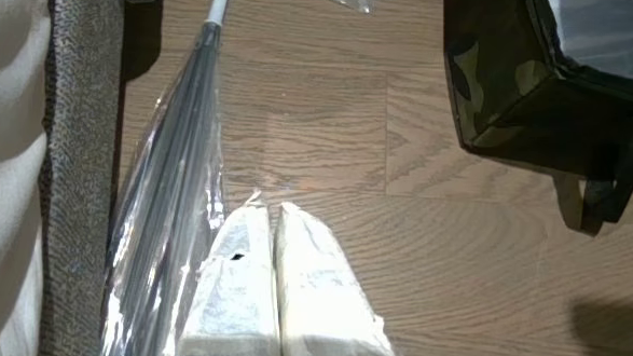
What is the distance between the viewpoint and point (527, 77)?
0.633 meters

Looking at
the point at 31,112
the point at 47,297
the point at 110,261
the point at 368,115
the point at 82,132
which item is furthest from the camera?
the point at 368,115

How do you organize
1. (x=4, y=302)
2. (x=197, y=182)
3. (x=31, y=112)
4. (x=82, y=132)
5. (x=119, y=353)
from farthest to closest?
(x=197, y=182) > (x=119, y=353) > (x=82, y=132) > (x=31, y=112) > (x=4, y=302)

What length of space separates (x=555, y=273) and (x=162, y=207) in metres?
0.388

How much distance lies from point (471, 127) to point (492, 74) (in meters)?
0.059

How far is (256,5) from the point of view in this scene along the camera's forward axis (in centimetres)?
76.2

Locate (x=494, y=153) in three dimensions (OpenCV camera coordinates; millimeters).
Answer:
(173, -21, 751)

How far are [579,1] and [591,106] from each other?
18.0 cm

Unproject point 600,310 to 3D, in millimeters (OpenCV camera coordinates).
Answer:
(269, 130, 720)

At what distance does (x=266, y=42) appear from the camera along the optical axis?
2.466 ft

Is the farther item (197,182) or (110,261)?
(197,182)

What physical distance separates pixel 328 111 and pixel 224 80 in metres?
0.110

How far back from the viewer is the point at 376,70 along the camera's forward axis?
761 millimetres

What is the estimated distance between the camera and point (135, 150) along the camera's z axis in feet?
2.275

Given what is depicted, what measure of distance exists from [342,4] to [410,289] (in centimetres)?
30.6

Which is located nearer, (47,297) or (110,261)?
(47,297)

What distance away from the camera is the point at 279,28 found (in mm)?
759

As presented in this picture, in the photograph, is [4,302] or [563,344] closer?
[4,302]

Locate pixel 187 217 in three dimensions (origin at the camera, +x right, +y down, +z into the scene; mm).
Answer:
(-123, 37, 655)

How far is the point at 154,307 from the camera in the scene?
604 millimetres

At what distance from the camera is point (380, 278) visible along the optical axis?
0.694 metres

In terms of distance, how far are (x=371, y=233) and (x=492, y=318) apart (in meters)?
0.141

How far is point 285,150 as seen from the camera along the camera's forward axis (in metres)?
0.719
